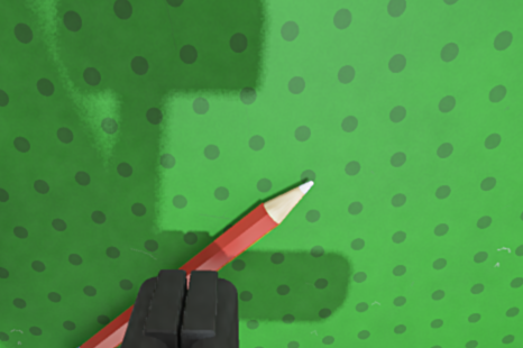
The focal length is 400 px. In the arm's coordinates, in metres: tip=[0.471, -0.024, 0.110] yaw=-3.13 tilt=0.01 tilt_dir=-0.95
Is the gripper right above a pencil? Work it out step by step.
Pencil: at (202, 261)
Spot straight below the gripper: (195, 261)
Error right in the image ≈ 0.003 m
Error up in the image ≈ 0.001 m
Image right, in the arm's axes = (cos(yaw), sin(yaw)) = (cos(-3.13), sin(-3.13)) = (-1.000, -0.012)
Image up, in the arm's axes = (-sin(yaw), cos(yaw)) = (0.012, -1.000)
Move = error right × image right + error up × image up = 0.003 × (-1.000, -0.012) + 0.001 × (0.012, -1.000) = (-0.003, -0.001) m
Target = tip + move = (0.471, -0.024) + (-0.003, -0.001) = (0.468, -0.025) m
Length of the move = √((-0.003)² + (-0.001)²) = 0.003 m
Lined up (within 0.02 m)? 0.003 < 0.02, so yes
